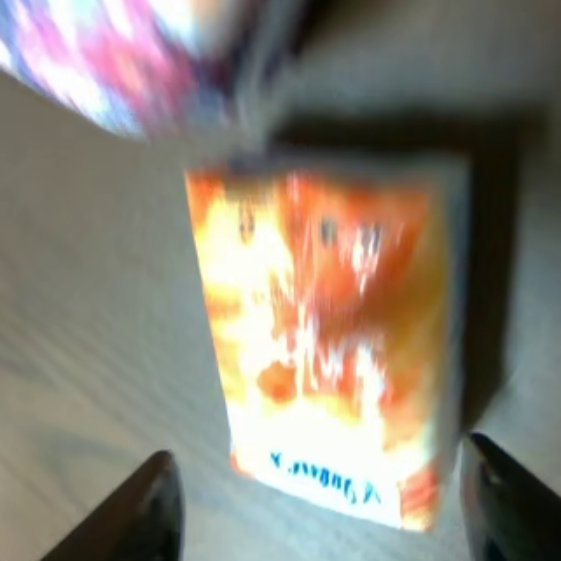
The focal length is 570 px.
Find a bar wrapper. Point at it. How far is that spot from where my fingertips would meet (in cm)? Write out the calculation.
Where the fingertips would meet: pixel (304, 490), depth ≈ 9.5 cm
Bar wrapper: pixel (332, 235), depth ≈ 9.4 cm
Forward = object depth − fingertip depth = 9.4 − 9.5 = -0.1 cm
Right of the fingertips ≈ 0.5 cm
Down from the fingertips ≈ -4.3 cm
Distance = √(forward² + right² + down²) = √((-0.1)² + 0.5² + (-4.3)²) = 4.3 cm
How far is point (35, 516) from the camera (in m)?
0.254
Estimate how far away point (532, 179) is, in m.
0.106
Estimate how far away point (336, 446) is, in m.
0.112
